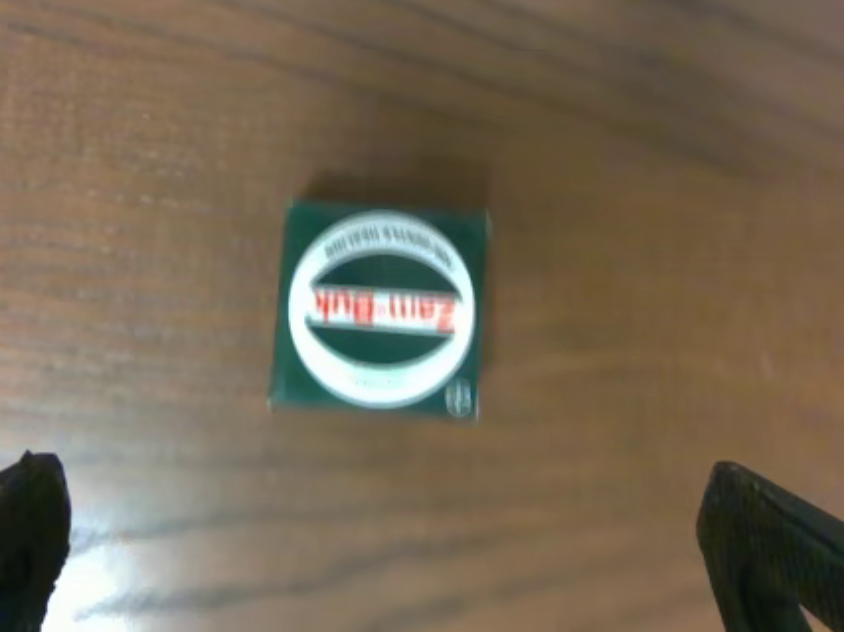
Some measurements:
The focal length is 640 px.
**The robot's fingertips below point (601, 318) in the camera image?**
Yes.

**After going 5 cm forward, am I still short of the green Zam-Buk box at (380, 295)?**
Yes.

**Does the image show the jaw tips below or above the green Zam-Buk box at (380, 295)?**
Below.

